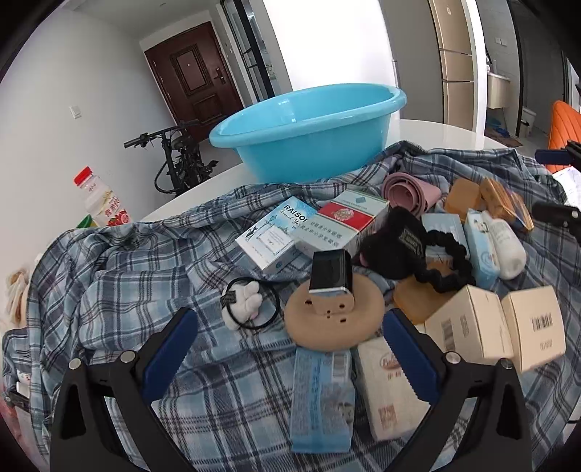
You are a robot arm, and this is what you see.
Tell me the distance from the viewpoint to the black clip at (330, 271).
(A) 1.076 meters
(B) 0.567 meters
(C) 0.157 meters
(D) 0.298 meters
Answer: C
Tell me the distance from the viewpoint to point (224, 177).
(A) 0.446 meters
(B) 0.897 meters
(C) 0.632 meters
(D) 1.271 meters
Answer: A
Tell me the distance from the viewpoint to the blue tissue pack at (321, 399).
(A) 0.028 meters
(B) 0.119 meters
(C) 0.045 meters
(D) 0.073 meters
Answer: B
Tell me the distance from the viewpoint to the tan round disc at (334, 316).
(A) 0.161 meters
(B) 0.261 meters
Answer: A
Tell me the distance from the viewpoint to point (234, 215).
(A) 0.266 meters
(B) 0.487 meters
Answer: A
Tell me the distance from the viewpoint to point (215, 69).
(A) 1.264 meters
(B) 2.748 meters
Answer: B
